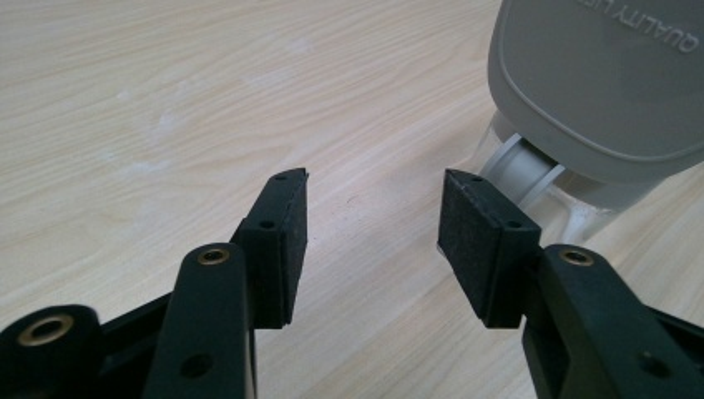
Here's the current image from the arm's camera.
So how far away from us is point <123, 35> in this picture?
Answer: 31.1 centimeters.
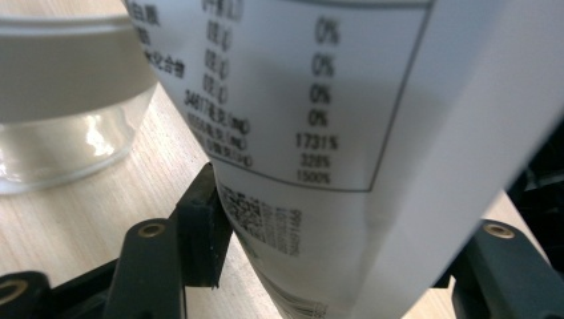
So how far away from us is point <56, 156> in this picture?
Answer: 13.4 centimeters.
